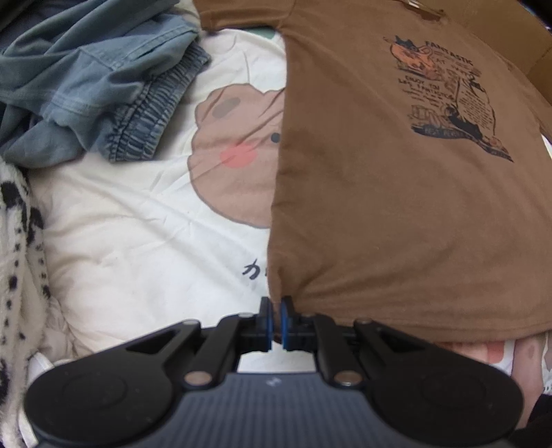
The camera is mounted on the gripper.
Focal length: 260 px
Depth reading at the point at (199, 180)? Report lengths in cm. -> 23.1
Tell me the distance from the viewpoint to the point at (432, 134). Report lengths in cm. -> 24.8
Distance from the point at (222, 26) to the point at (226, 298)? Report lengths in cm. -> 35.5
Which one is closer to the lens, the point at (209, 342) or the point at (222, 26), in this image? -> point at (209, 342)
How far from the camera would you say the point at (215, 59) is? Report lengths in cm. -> 26.2
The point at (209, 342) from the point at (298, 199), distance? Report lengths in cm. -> 17.1
